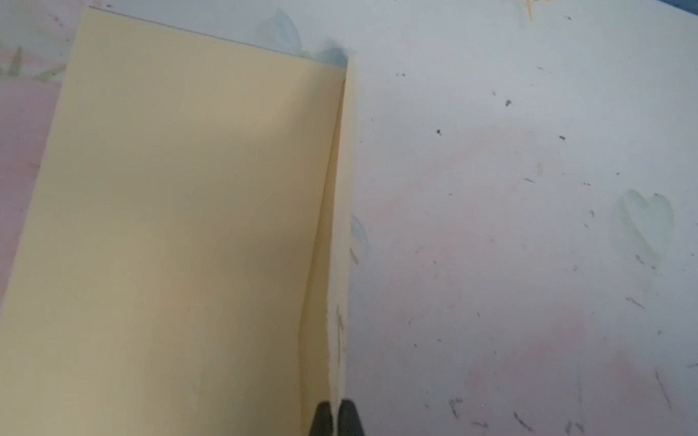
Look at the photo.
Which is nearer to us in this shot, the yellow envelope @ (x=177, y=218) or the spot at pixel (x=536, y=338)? yellow envelope @ (x=177, y=218)
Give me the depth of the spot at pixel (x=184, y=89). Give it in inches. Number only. 5.3
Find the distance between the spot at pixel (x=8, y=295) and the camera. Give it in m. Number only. 0.103
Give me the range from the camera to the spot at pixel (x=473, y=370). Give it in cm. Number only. 14.2
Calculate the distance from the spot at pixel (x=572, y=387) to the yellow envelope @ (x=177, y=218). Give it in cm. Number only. 17.5
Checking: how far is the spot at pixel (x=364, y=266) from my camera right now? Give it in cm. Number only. 14.0
